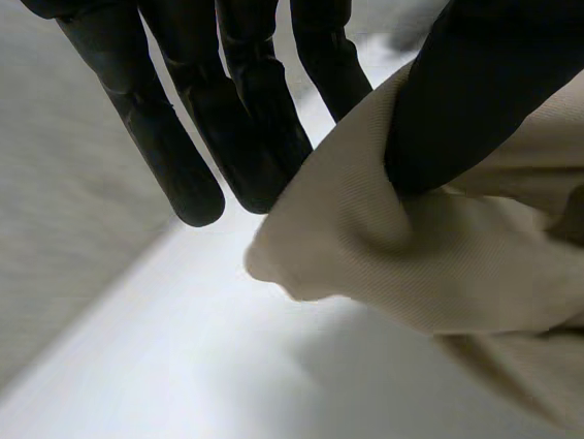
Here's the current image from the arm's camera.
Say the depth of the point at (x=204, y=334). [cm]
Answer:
32.2 centimetres.
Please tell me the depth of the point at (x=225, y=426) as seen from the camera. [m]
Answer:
0.233 metres from the camera.
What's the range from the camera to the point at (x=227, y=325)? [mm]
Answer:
Maybe 312 millimetres.
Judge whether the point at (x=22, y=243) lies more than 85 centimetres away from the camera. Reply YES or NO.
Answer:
NO.
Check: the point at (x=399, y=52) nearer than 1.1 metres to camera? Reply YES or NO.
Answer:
YES.
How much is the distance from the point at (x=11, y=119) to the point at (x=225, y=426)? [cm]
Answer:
Estimated: 47.2 centimetres.
